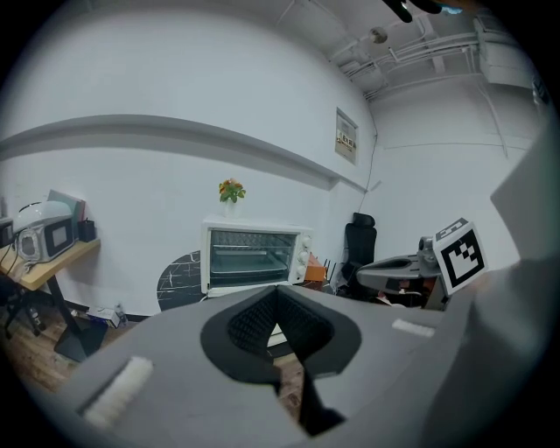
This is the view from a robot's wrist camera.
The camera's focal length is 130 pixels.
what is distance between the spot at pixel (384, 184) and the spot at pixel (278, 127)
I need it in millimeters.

1584

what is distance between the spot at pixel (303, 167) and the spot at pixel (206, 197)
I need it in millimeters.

865

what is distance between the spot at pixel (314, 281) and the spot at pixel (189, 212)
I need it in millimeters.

852

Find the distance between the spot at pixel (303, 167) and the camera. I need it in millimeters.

1162

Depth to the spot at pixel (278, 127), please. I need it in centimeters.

81.6

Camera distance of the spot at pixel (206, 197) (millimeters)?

806

